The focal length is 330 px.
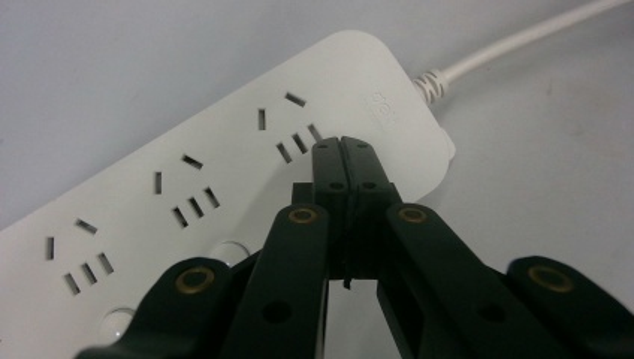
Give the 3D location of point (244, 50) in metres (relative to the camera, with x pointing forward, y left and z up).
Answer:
(0.149, 0.034, 0.060)

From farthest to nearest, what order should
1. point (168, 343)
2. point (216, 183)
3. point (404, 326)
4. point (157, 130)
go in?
1. point (157, 130)
2. point (216, 183)
3. point (404, 326)
4. point (168, 343)

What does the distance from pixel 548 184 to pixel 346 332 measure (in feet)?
0.37

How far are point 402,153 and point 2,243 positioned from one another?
14.2cm

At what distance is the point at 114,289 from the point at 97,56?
106mm

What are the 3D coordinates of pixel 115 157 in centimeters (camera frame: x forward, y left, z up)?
(14.4, 9.0, 1.0)

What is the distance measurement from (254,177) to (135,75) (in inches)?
3.30

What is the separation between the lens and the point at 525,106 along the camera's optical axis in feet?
0.49

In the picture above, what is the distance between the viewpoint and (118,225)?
11.2 cm

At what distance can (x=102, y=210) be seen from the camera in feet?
0.37

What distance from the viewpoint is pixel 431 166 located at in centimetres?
11.6

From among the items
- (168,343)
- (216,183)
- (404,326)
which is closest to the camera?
(168,343)

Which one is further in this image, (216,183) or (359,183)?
(216,183)

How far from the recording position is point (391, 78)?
0.385 ft

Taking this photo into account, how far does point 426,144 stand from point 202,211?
0.271 ft

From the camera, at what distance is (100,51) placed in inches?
5.82

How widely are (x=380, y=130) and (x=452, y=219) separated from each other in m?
0.06

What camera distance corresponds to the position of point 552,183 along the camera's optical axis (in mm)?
147

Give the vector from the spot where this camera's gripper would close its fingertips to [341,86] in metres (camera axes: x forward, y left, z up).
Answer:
(0.009, -0.004, 0.029)

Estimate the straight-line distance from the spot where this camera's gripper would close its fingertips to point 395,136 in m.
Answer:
0.03

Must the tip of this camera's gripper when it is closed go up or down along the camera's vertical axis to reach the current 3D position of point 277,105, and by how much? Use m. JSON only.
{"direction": "up", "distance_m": 0.022}

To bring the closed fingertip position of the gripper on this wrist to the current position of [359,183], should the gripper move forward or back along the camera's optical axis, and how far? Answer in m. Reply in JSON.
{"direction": "back", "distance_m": 0.025}

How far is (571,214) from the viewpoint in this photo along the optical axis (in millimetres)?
146

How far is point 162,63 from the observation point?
0.485ft

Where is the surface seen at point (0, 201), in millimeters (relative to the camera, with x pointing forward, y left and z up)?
(142, 139, -9)

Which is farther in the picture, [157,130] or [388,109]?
[157,130]
